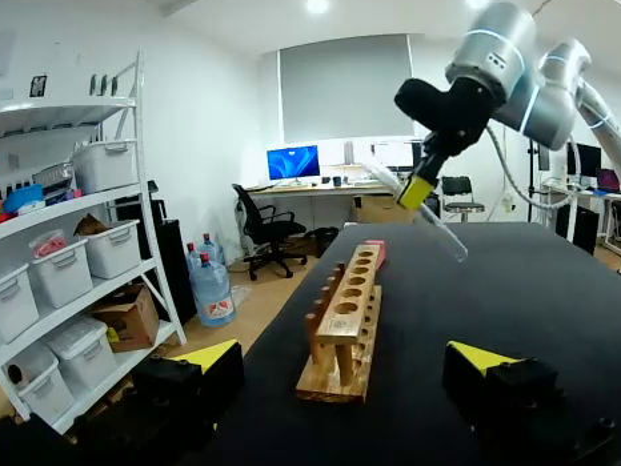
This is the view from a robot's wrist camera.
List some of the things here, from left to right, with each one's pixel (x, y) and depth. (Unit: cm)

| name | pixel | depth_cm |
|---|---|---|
| white storage bin | [113, 252] | 100.8 |
| cardboard box | [129, 313] | 108.6 |
| blue water bottle | [213, 301] | 166.1 |
| black office chair | [263, 231] | 229.9 |
| computer monitor | [297, 161] | 298.5 |
| wooden test tube rack | [340, 328] | 23.0 |
| black office chair | [457, 185] | 234.5 |

